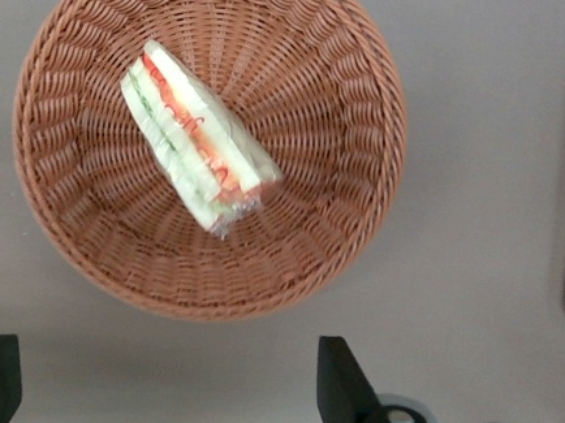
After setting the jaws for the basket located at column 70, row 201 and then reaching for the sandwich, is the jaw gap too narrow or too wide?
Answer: too wide
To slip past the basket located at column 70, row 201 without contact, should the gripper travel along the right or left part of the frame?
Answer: right
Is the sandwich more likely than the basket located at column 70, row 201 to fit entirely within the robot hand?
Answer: yes
